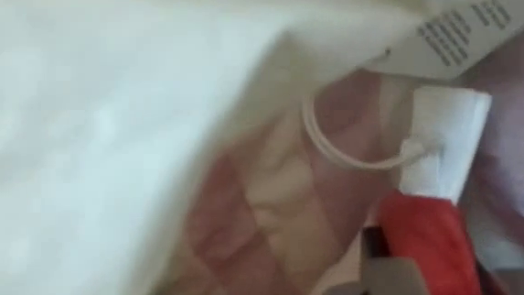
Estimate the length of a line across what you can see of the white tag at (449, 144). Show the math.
True size ≈ 1.7 cm
Endpoints: (410, 135), (475, 150)
Size in pixels = sqrt((475 - 410)^2 + (150 - 135)^2) = 67 px
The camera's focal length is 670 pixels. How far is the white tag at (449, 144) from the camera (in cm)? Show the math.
Distance = focal length * true size / size in pixels = 670 * 1.7 / 67 = 17.0 cm
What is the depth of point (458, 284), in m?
0.13
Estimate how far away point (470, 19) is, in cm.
16.1
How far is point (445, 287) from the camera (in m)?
0.13
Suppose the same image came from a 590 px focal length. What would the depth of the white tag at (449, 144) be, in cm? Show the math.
Distance = focal length * true size / size in pixels = 590 * 1.7 / 67 = 15.0 cm
